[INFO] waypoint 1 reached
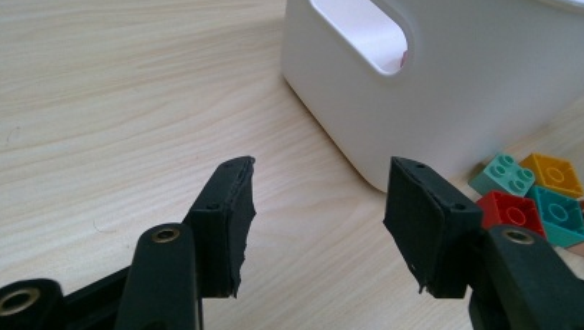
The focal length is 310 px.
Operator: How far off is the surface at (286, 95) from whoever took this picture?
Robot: 26.8 cm
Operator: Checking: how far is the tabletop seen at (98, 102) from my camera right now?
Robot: 23.2 cm
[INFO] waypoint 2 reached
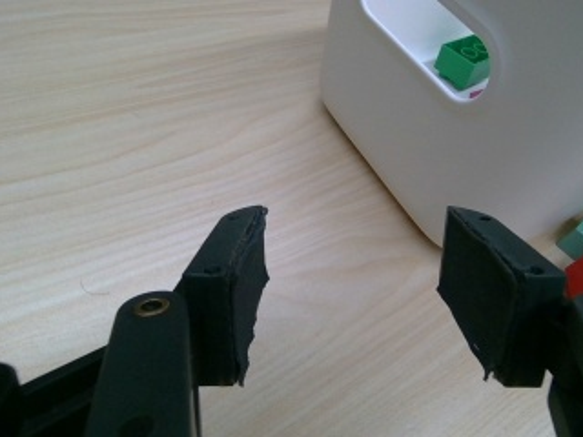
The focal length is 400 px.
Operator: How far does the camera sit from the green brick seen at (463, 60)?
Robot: 27.9 cm
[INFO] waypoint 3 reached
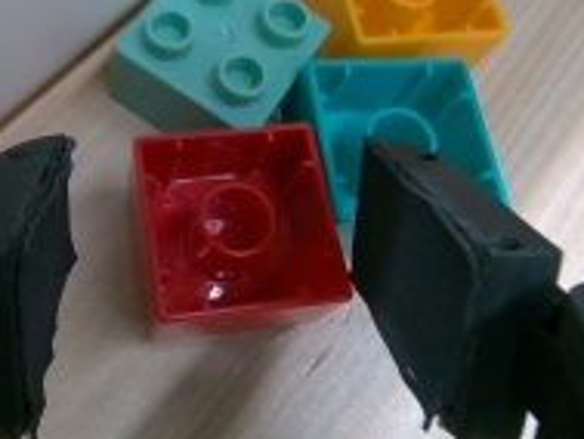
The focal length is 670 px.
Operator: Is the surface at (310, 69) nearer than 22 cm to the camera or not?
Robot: Yep
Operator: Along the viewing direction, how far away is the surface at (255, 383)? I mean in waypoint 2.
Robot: 17.0 cm
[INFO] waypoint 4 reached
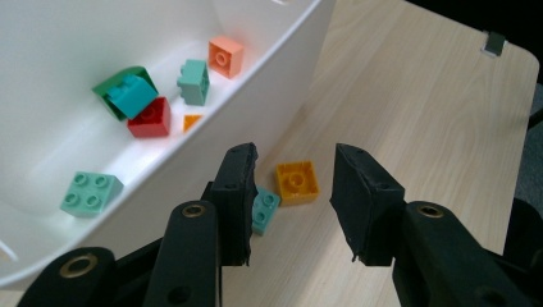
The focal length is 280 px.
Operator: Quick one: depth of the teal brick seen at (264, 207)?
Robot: 22.3 cm
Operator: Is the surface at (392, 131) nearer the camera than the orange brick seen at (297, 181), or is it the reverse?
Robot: The orange brick seen at (297, 181)
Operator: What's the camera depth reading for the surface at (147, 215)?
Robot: 11.1 cm
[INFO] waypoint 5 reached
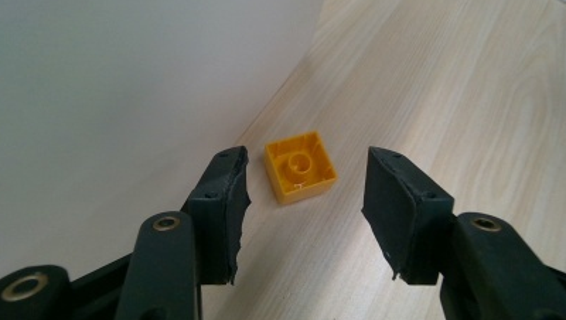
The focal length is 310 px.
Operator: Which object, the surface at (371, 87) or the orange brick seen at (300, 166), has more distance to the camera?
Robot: The surface at (371, 87)
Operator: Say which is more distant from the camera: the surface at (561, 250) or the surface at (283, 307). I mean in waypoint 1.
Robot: The surface at (561, 250)
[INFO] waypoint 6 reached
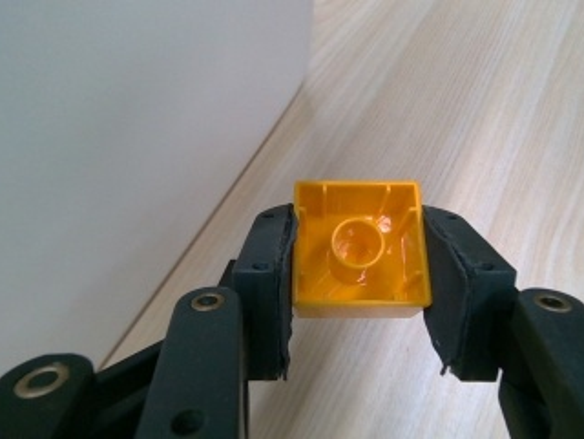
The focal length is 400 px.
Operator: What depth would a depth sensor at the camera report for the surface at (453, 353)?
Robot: 7.2 cm
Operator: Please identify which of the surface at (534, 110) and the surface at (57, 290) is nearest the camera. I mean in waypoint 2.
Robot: The surface at (534, 110)
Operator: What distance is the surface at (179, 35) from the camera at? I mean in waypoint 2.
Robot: 30.4 cm
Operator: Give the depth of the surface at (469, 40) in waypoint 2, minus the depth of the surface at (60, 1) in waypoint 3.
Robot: 19.4 cm
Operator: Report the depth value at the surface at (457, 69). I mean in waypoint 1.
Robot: 13.1 cm
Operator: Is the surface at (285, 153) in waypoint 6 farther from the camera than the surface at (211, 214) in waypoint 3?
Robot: Yep
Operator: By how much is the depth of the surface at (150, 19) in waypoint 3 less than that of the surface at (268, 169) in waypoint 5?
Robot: 5.8 cm
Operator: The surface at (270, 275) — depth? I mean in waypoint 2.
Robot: 19.9 cm
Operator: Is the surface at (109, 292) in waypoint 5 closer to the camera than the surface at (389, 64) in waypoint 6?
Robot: Yep
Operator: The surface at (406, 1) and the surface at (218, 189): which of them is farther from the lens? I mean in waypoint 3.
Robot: The surface at (406, 1)
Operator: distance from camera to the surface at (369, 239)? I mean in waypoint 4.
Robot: 7.6 cm
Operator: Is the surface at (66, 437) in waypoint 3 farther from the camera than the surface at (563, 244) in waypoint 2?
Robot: Nope
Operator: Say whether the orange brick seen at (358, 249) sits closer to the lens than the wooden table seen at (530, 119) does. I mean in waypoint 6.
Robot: Yep
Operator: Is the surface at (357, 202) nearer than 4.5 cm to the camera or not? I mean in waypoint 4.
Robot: Nope
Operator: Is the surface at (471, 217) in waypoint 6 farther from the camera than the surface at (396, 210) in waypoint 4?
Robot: Yep
